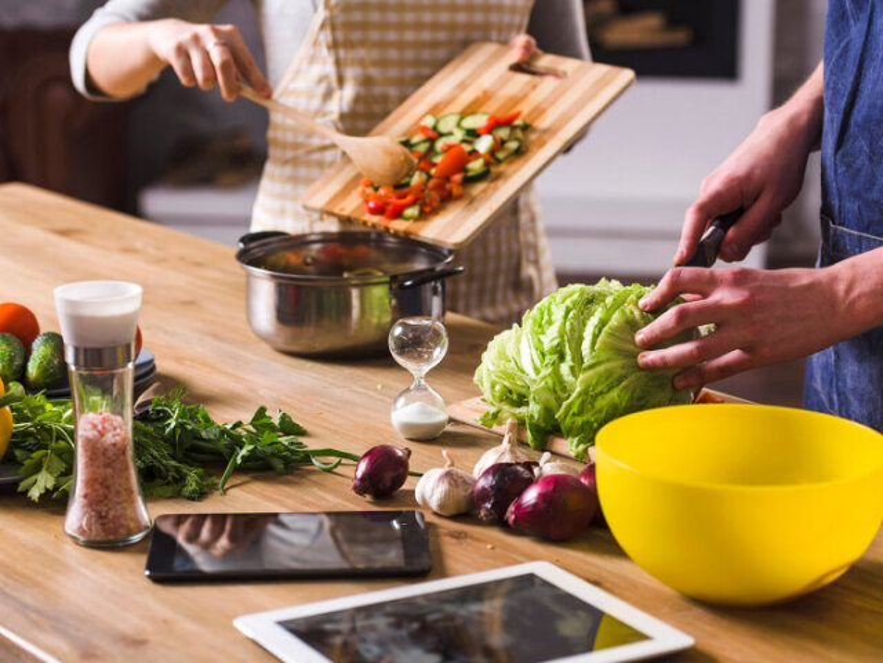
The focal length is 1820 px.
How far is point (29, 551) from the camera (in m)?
1.409
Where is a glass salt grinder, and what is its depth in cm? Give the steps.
Position in the image: (102, 410)
Opposite edges: (97, 281), (108, 546)
Size in pixels = √((108 - 97)² + (546 - 281)²) = 265 px
Actual size ≈ 20.4 cm
Depth = focal length · actual size / size in pixels = 1820 · 20.4 / 265 = 140.1 cm
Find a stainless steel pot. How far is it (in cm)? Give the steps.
Position in the image: (338, 287)
Opposite edges: (247, 293), (462, 268)
Size in pixels = √((462 - 247)² + (293 - 268)²) = 216 px
Actual size ≈ 21.7 cm
Depth = focal length · actual size / size in pixels = 1820 · 21.7 / 216 = 182.8 cm
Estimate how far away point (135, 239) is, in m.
2.319
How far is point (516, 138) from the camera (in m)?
2.118
